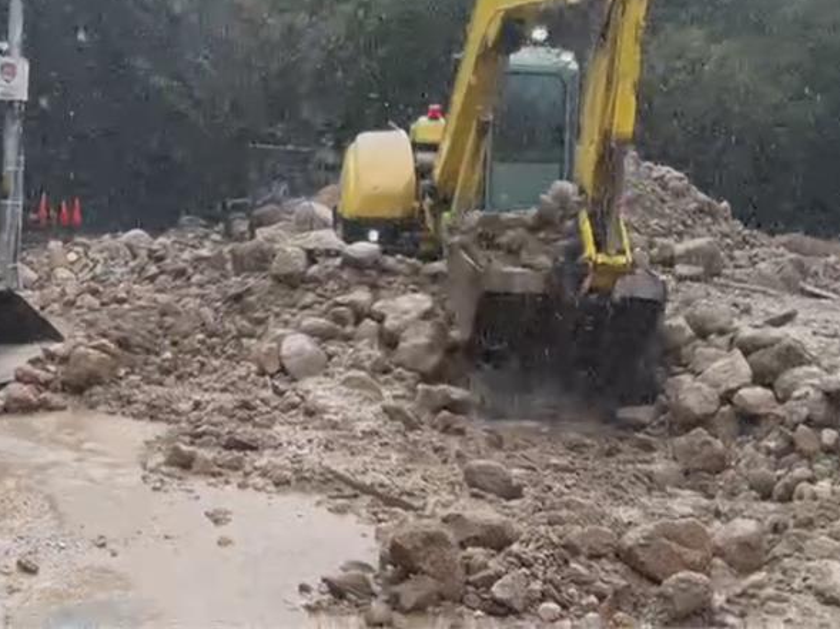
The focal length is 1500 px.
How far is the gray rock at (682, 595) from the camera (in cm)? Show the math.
Opposite edges: (658, 595), (714, 595)
True size ≈ 20.9 cm
Size in pixels = 714 - 658 = 56 px
Depth = focal length × true size / size in pixels = 1500 × 20.9 / 56 = 559.8 cm
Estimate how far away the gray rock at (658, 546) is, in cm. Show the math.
Opposite edges: (618, 557), (711, 535)
True size ≈ 38.4 cm
Size in pixels = √((711 - 618)² + (557 - 535)²) = 96 px
Depth = focal length × true size / size in pixels = 1500 × 38.4 / 96 = 600.0 cm
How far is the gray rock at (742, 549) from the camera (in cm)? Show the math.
Opposite edges: (714, 545), (771, 545)
True size ≈ 24.2 cm
Size in pixels = 771 - 714 = 57 px
Depth = focal length × true size / size in pixels = 1500 × 24.2 / 57 = 636.8 cm
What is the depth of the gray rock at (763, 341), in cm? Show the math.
Opposite edges: (734, 346), (780, 328)
True size ≈ 32.2 cm
Size in pixels = √((780 - 734)² + (346 - 328)²) = 49 px
Depth = focal length × true size / size in pixels = 1500 × 32.2 / 49 = 985.7 cm
